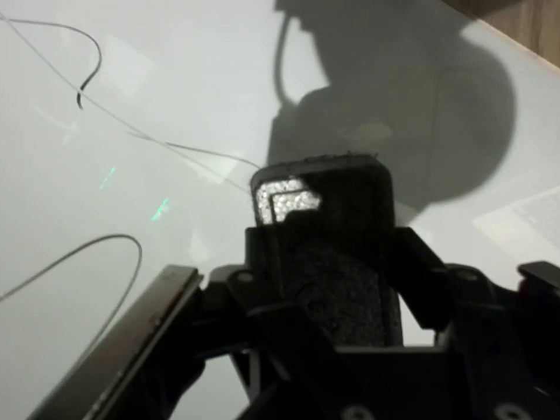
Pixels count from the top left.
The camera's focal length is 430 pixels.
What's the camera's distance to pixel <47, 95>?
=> 32.6 cm
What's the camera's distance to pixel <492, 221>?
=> 54.1 cm
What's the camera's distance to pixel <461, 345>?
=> 9.2 cm
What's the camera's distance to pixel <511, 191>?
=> 55.1 cm
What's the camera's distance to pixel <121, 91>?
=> 35.4 cm
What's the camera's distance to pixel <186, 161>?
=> 37.5 cm
